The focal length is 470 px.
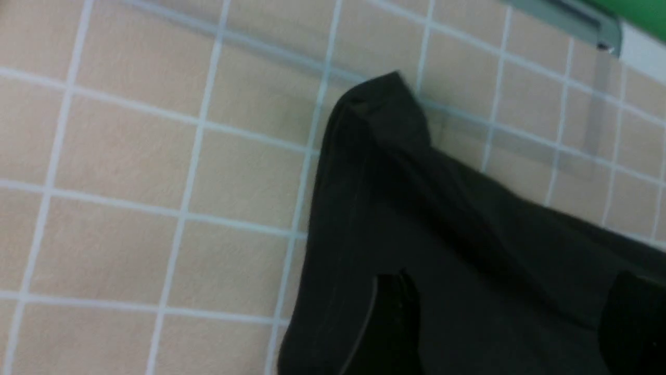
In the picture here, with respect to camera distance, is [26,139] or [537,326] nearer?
[26,139]

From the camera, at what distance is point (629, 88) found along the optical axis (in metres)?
0.303

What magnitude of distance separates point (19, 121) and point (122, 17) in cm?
5.3

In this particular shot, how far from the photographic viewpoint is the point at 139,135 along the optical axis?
0.181m

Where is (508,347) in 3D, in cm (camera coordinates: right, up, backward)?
(8.9, -7.9, -24.2)

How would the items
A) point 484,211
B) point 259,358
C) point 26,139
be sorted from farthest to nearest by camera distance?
point 484,211 → point 259,358 → point 26,139

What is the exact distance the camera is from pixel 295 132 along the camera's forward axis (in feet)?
0.682

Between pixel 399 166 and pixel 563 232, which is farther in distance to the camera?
pixel 563 232

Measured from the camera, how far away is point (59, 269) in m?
0.170

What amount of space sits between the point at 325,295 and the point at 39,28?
149 mm

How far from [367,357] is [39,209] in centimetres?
14.3

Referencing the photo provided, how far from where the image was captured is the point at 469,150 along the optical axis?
0.812ft

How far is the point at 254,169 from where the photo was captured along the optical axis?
0.656ft

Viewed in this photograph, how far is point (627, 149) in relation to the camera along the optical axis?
29.9cm

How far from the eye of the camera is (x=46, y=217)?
0.168m

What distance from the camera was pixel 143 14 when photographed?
18.3 cm

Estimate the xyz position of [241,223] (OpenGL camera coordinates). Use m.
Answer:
(-0.039, -0.013, -0.197)

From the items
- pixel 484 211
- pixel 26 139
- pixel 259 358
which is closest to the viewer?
pixel 26 139

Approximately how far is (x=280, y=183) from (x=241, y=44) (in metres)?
0.061

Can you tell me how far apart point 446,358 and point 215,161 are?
0.473 feet

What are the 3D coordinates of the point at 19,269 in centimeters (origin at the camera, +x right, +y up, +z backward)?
(-11.0, -2.7, -16.5)

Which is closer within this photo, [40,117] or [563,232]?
[40,117]

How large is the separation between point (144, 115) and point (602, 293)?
0.257 meters
